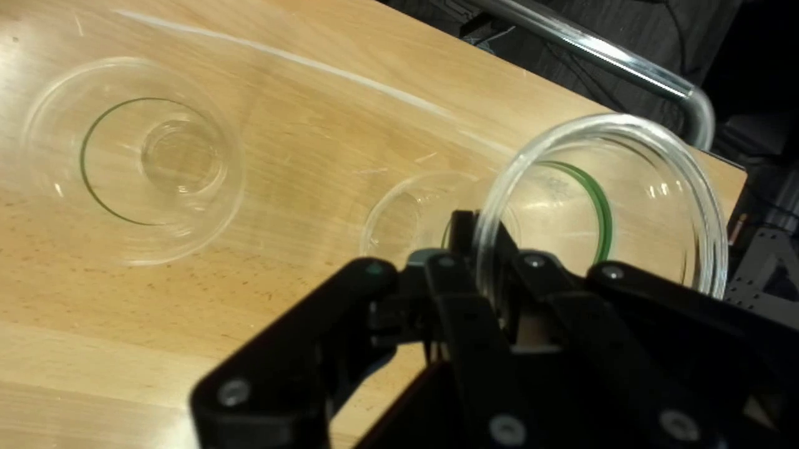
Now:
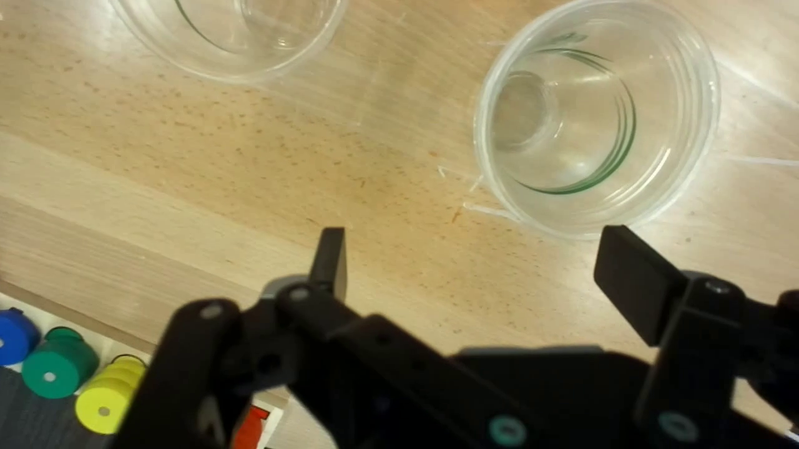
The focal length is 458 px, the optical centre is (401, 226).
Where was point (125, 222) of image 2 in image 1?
[37, 368]
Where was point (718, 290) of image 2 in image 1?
on the gripper
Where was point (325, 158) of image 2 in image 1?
[233, 280]
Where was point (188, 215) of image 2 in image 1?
[104, 350]
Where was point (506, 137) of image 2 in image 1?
[387, 242]
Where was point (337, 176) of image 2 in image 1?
[245, 294]
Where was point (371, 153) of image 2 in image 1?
[274, 270]
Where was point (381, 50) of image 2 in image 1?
[272, 186]
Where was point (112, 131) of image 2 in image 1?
[19, 286]
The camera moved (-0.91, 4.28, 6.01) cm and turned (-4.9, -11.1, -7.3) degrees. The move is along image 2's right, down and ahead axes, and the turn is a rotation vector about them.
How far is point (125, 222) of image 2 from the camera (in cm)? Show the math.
In image 1: (37, 368)
Lens distortion: small
Corrected for the turn = (37, 368) rotated by (4.9, 11.1, 7.3) degrees = (158, 276)
Shift in y = 276 − 222 = 54 px
Pixels from centre = 276 − 226 = 50 px
Depth = (focal length × move down − pixels from centre × move ahead) ÷ shift = (458 × 4.28 − 50 × 6.01) ÷ 54 = (1960.24 − 300.5) ÷ 54 = 1659.74 ÷ 54 = 30.7 cm
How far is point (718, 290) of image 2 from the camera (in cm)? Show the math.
In image 1: it moves with the camera, so can't triangulate
Depth by eye ≈ 11.4 cm
